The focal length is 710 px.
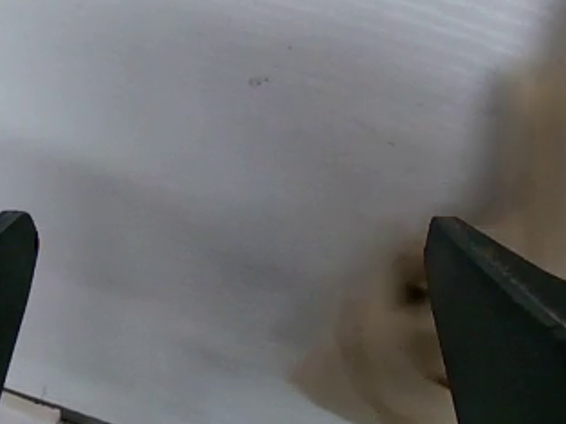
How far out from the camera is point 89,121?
7.74 inches

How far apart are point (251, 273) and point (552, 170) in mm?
88

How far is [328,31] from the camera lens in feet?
0.57

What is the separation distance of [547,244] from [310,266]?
0.06 meters

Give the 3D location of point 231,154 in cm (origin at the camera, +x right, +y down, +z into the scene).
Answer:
(-1.4, -1.6, 19.5)

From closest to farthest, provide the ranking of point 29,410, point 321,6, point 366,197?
point 321,6 < point 366,197 < point 29,410

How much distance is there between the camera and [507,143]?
0.18 meters

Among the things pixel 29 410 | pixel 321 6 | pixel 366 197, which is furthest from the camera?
pixel 29 410

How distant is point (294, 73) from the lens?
18.2 cm

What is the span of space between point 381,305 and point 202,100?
0.08 m

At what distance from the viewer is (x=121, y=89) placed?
191 mm

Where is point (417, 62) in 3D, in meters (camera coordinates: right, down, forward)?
(0.033, -0.037, 0.176)

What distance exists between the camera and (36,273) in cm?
22.3

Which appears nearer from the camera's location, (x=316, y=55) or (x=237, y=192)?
(x=316, y=55)

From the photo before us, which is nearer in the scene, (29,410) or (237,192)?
(237,192)

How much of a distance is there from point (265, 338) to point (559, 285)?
0.13m

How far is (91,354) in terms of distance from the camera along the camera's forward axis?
23.4cm

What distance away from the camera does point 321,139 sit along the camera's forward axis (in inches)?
7.43

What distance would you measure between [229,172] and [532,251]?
8.5cm

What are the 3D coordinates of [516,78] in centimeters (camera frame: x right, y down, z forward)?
(5.7, -3.3, 17.4)

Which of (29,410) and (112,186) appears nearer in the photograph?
(112,186)

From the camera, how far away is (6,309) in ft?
0.45
